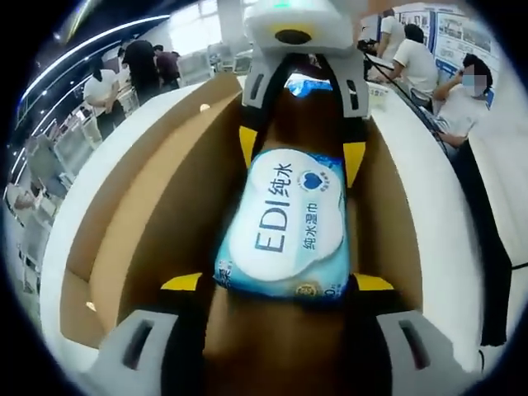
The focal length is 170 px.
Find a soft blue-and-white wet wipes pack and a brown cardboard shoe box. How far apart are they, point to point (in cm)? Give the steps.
Soft blue-and-white wet wipes pack: at (285, 245), depth ≈ 10.3 cm
Brown cardboard shoe box: at (158, 218), depth ≈ 9.1 cm
Offset in the image plane ≈ 8.0 cm
Depth offset = 10.3 - 9.1 = 1.2 cm
Distance = sqrt(offset in the image plane^2 + depth offset^2) = sqrt(8.0^2 + 1.2^2) = 8.1 cm
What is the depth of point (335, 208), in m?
0.116
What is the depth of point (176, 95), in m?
0.555
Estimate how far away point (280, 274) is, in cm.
9.5
